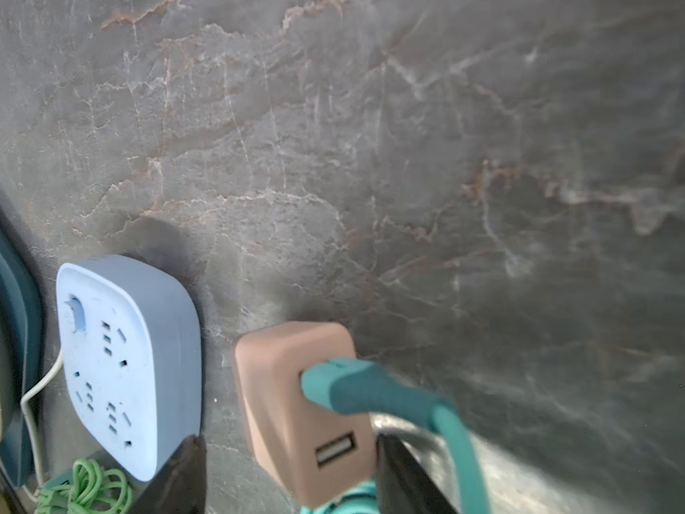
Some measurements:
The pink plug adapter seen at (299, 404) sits 0.092 m from the camera.
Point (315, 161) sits 0.115 m from the camera.
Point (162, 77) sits 0.142 m from the camera.
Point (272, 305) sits 0.132 m from the camera.
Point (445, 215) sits 0.099 m from the camera.
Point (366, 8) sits 0.100 m from the camera.
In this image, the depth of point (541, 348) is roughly 0.094 m.
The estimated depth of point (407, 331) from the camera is 0.109 m.
